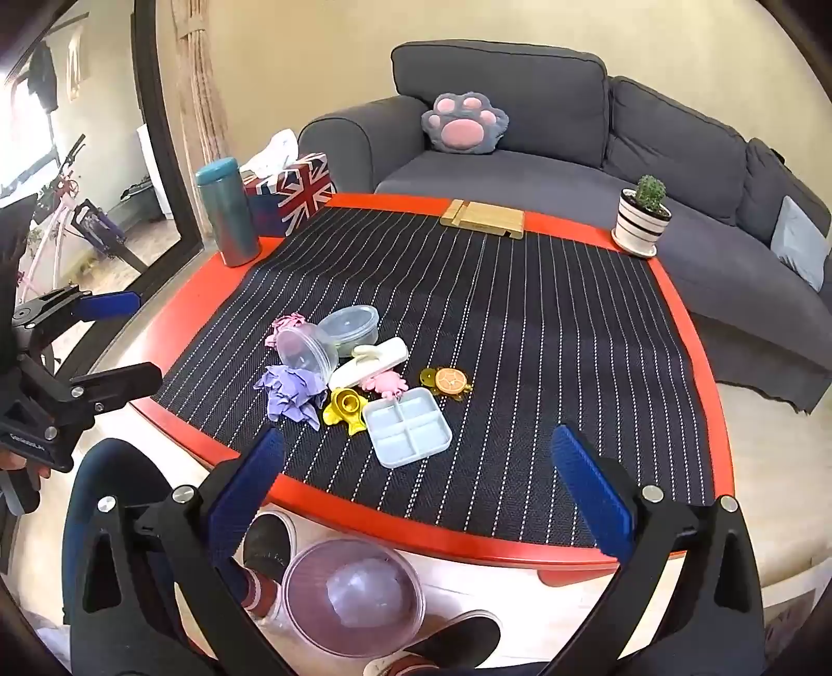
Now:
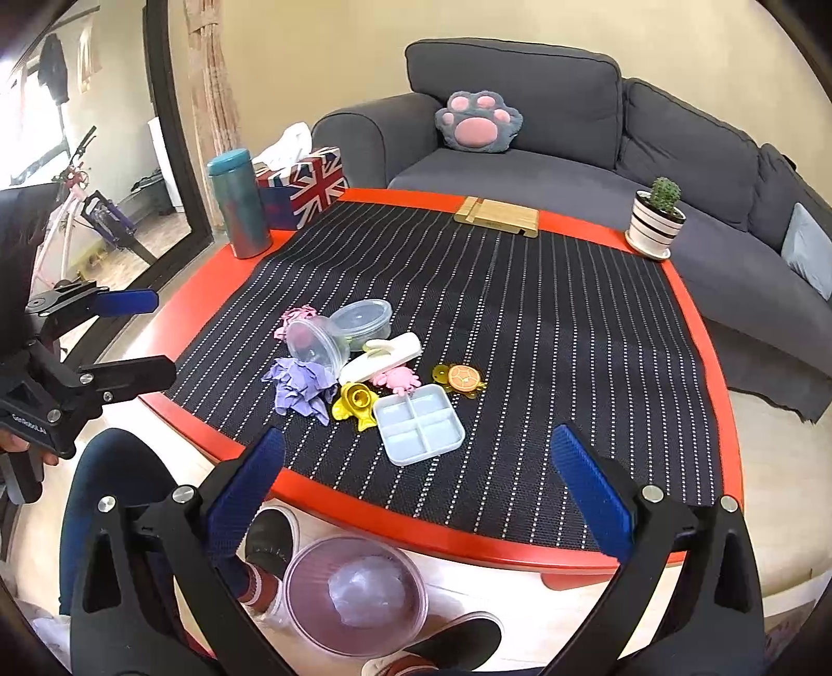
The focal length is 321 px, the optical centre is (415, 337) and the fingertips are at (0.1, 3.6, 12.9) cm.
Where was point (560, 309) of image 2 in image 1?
[546, 311]
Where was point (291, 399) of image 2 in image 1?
[283, 405]
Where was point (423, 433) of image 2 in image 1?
[411, 436]
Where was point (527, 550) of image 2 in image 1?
[522, 548]
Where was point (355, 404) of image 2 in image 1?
[345, 409]
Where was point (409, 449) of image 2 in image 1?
[398, 451]
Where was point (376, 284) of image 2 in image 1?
[363, 290]
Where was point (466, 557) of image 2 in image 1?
[460, 556]
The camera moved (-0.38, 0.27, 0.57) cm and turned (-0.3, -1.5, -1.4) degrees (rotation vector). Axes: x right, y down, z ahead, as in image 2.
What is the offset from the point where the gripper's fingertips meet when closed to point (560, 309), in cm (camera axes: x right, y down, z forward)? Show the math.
Match in image 1: (546, 311)
Lens distortion: small
Corrected for the turn = (546, 311) rotated by (0.3, 1.5, 1.4) degrees = (557, 312)
Shift in x = 557 - 560 = -3 px, too small to triangulate
Estimated depth ~ 32.5 cm
Right of the camera ~ 15.9 cm
Down from the camera ~ -3.0 cm
Offset = (right, down, depth) - fingertips = (15.9, -3.0, 32.5) - (0.1, 3.6, 12.9) = (15.8, -6.6, 19.6) cm
Would closing now pinch that exact spot? no
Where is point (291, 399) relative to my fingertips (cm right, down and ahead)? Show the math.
Match in image 1: (283, 405)
Lens distortion: small
Corrected for the turn = (283, 405) rotated by (0.3, 1.5, 1.4) degrees = (291, 399)
Shift in x = 291 - 291 = 0 px, too small to triangulate
Estimated depth ~ 22.4 cm
Right of the camera ~ -9.2 cm
Down from the camera ~ 4.6 cm
Offset = (right, down, depth) - fingertips = (-9.2, 4.6, 22.4) - (0.1, 3.6, 12.9) = (-9.3, 1.0, 9.5) cm
Would closing now pinch that exact spot? no
